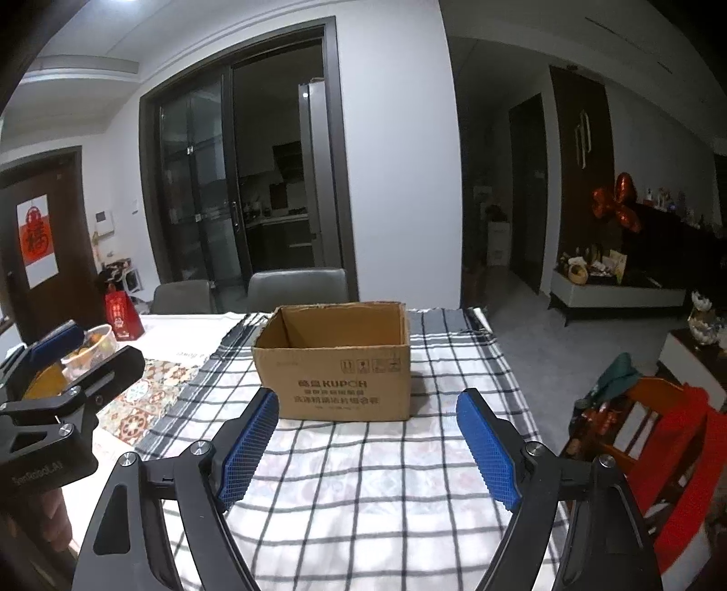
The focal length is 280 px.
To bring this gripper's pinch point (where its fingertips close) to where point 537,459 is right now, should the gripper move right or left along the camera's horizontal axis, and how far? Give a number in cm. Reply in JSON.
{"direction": "right", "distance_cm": 5.6}

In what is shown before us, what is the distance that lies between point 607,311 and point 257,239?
4.146 metres

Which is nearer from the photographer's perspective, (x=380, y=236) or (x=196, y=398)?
(x=196, y=398)

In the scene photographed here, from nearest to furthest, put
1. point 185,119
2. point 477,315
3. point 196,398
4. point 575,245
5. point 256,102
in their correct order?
point 196,398
point 477,315
point 185,119
point 575,245
point 256,102

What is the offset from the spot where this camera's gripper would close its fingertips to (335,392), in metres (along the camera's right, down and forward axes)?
(-0.049, 0.082, 0.278)

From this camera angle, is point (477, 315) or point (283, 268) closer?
point (477, 315)

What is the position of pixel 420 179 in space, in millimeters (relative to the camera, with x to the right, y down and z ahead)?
(271, -685, 1308)

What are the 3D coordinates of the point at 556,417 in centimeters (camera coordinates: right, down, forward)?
(99.1, 54.5, 115.6)

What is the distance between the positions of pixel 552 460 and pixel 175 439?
557 mm

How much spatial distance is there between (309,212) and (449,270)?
95.3cm

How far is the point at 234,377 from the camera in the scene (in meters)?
0.564

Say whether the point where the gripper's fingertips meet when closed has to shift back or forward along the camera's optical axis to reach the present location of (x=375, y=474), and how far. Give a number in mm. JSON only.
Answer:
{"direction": "forward", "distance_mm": 216}

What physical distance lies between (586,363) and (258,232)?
12.557 feet

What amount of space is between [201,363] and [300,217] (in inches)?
120.13

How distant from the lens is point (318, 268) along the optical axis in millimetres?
899

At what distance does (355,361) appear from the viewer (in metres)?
0.377

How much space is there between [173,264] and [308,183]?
1.247 m

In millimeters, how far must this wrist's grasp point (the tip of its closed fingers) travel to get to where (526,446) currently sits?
75

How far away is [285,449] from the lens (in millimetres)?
390

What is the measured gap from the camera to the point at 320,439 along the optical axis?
40.8 cm

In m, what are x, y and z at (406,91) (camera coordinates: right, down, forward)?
(0.197, -1.134, 1.091)

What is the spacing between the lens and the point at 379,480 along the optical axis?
1.103 ft

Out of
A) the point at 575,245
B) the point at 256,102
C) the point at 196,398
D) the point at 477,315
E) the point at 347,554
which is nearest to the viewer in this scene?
the point at 347,554

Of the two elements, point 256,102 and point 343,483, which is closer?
point 343,483

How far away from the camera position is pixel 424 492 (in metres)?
0.310

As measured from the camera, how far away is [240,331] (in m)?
0.762

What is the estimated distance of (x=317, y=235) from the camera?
1.768 meters
